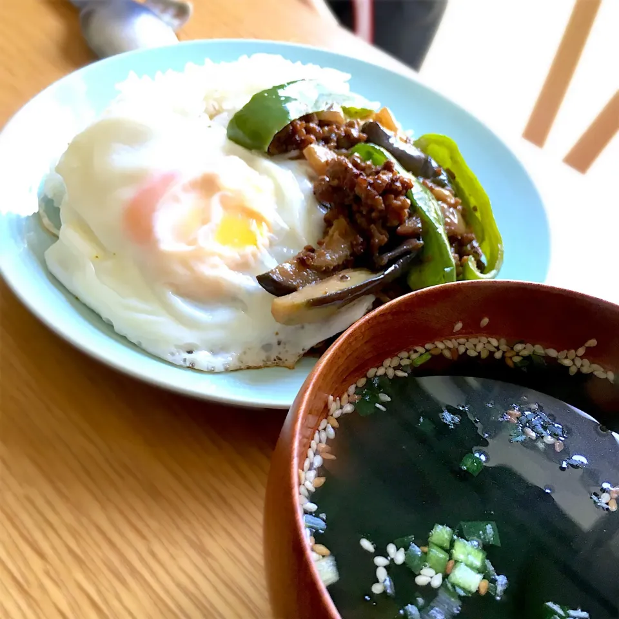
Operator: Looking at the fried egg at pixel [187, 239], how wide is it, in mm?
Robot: Close to 112 mm.
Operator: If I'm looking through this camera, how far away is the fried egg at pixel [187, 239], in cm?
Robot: It's roughly 34.2 cm from the lens.
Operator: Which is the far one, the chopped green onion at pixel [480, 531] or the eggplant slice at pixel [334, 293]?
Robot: I think the eggplant slice.
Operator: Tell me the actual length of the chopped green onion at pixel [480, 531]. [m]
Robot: Best guess, 0.011 m.
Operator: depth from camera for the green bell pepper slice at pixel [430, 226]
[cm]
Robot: I'd estimate 35.6 cm.
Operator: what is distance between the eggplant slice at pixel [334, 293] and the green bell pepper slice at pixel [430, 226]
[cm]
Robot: 4.9 cm
